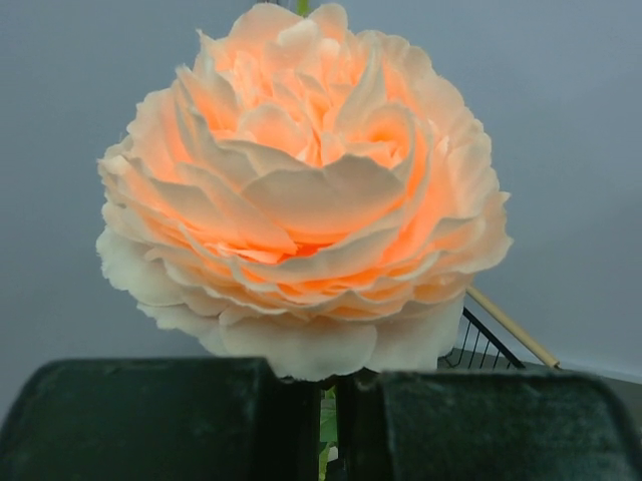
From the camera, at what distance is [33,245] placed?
1.812ft

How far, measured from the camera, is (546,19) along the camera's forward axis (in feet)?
1.837

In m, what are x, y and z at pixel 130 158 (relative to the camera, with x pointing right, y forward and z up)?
(-0.040, 0.079, 0.017)

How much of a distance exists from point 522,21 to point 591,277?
0.478m

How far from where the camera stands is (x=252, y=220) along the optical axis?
7.4cm

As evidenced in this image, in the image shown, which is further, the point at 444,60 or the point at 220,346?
the point at 444,60

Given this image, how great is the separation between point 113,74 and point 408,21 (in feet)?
1.419

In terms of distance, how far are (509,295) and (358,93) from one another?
823 millimetres

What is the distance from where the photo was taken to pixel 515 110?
0.629m

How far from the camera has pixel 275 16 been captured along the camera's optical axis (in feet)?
0.312

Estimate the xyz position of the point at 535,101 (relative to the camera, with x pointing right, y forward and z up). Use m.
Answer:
(0.331, 0.615, 0.221)

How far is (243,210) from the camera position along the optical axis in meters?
0.073

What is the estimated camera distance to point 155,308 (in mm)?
78

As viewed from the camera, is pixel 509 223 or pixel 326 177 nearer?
pixel 326 177

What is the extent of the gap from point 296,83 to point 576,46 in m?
0.664

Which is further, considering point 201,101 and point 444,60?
point 444,60

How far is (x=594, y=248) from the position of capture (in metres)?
0.708

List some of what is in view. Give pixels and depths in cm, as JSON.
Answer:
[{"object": "peach roses", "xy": [301, 190], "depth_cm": 7.1}]
